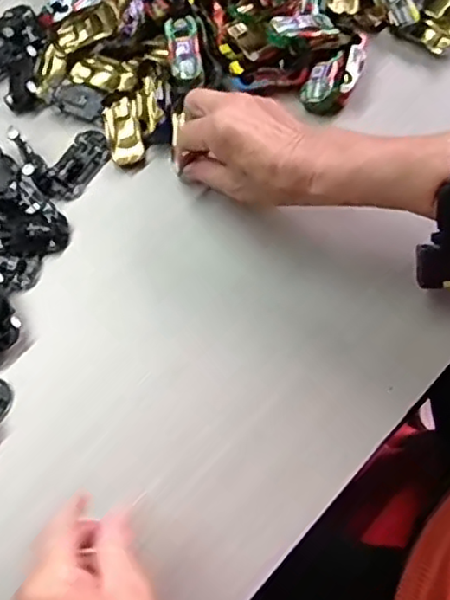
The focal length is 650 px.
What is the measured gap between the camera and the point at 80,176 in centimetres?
53.2

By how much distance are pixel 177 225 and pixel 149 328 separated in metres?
0.085

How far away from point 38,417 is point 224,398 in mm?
133

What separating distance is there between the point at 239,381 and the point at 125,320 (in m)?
0.096

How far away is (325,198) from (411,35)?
0.208 metres

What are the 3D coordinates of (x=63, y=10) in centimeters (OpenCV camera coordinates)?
(-14.0, -25.1, 55.5)

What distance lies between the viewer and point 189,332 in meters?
0.485

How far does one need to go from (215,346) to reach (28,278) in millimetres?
157

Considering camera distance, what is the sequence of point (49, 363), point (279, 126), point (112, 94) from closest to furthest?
point (279, 126) < point (49, 363) < point (112, 94)

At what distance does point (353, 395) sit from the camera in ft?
1.526

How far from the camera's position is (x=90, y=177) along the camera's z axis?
532mm

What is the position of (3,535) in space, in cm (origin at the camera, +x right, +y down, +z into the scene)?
(-14.9, 15.8, 45.4)

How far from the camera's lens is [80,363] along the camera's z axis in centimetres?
48.5

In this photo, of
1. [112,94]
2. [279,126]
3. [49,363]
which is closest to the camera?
[279,126]

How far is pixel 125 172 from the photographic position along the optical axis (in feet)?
1.747

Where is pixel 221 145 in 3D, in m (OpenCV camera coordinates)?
(-0.002, -0.106, 0.441)

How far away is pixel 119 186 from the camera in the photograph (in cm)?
52.8

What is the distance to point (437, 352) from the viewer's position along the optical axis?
1.508ft

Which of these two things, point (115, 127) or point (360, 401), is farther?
point (115, 127)

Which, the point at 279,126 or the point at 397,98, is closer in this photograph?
the point at 279,126

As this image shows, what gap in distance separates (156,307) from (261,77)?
208 mm

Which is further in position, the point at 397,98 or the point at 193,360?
the point at 397,98

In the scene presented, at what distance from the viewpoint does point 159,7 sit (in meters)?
0.532
